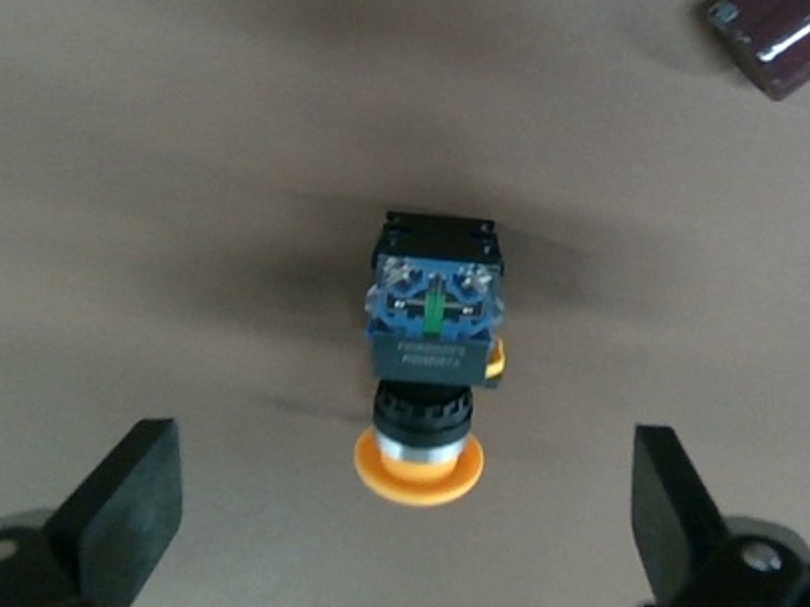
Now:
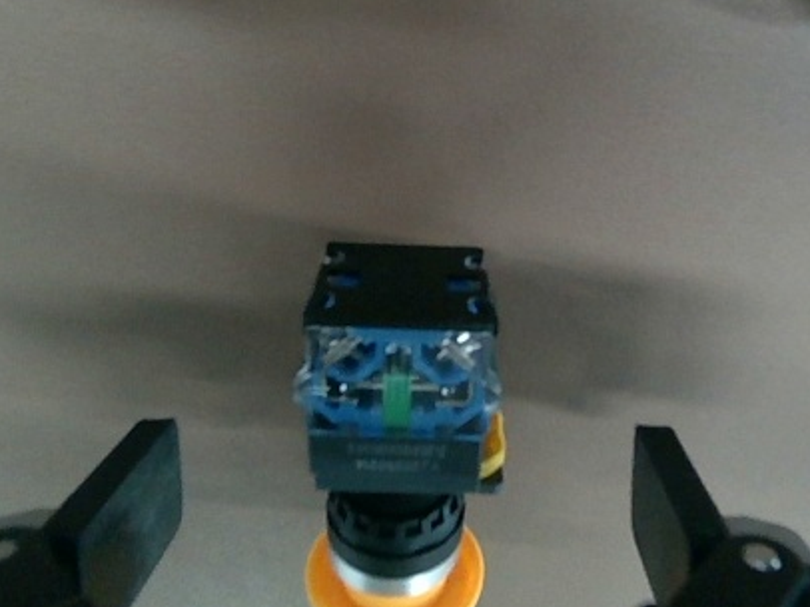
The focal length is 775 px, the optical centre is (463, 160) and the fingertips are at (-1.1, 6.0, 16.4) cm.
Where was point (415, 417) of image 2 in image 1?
[445, 326]
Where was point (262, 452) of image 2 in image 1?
[318, 372]
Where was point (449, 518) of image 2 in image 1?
[462, 409]
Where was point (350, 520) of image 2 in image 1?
[392, 405]
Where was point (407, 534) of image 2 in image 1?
[433, 415]
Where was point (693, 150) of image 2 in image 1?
[640, 157]
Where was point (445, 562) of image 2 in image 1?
[458, 442]
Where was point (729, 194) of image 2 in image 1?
[665, 189]
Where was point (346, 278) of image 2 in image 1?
[400, 231]
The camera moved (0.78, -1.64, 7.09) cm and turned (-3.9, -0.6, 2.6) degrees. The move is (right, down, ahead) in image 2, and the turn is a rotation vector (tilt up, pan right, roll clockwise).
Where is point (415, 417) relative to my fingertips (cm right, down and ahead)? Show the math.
Match in image 1: (445, 326)
Lens distortion: small
With the camera's turn undone = (445, 326) rotated by (3.9, 0.6, -2.6) degrees = (460, 272)
Parallax in y = 272 - 417 = -145 px
Pixels from centre = 272 - 160 = 112 px
Depth = (focal length · move down - pixels from centre · move ahead) / parallax = (775 · (-1.64) - 112 · 7.09) / (-145) = (-1271 - 794.08) / (-145) = -2065.08 / (-145) = 14.2 cm
Right of the camera = (x - centre x) · depth / focal length = (415 - 463) · 14.2 / 775 = -0.9 cm
Down from the camera = (y - centre y) · depth / focal length = (417 - 160) · 14.2 / 775 = 4.7 cm
From the fingertips = (right, down, depth) - fingertips = (-0.9, 4.7, 14.2) - (-1.1, 6.0, 16.4) = (0.2, -1.3, -2.2) cm
If I closed now, would that point be between the fingertips? maybe
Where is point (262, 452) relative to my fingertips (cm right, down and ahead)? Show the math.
Match in image 1: (318, 372)
Lens distortion: small
With the camera's turn undone = (318, 372) rotated by (3.9, 0.6, -2.6) degrees = (337, 322)
Parallax in y = 322 - 452 = -130 px
Pixels from centre = 322 - 160 = 162 px
Depth = (focal length · move down - pixels from centre · move ahead) / parallax = (775 · (-1.64) - 162 · 7.09) / (-130) = (-1271 - 1148.58) / (-130) = -2419.58 / (-130) = 18.6 cm
Right of the camera = (x - centre x) · depth / focal length = (262 - 463) · 18.6 / 775 = -4.8 cm
Down from the camera = (y - centre y) · depth / focal length = (452 - 160) · 18.6 / 775 = 7.0 cm
From the fingertips = (right, down, depth) - fingertips = (-4.8, 7.0, 18.6) - (-1.1, 6.0, 16.4) = (-3.7, 1.0, 2.2) cm
If I closed now, would that point be between the fingertips? no
